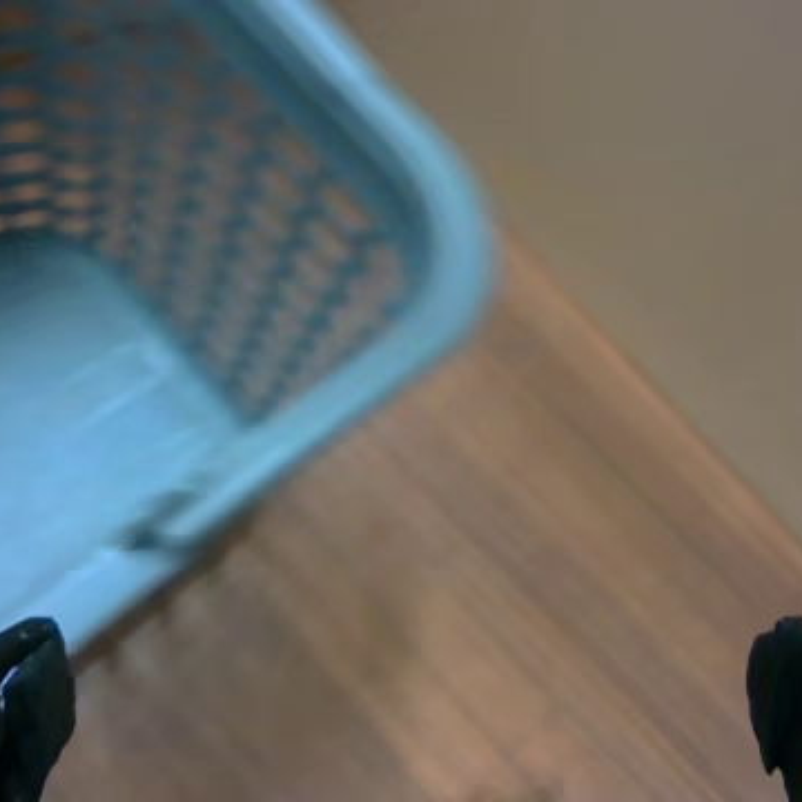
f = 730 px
Q: What move in the plane at right angles to the fingers makes the tool tip face the basket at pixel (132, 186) head-on, in cm?
A: Getting the TCP in line with the basket takes 16.0 cm to the left and 0.5 cm up.
Q: Along the viewing direction, how far away is the basket, in cm?
A: From where the picture was taken, the basket is about 39.7 cm away.
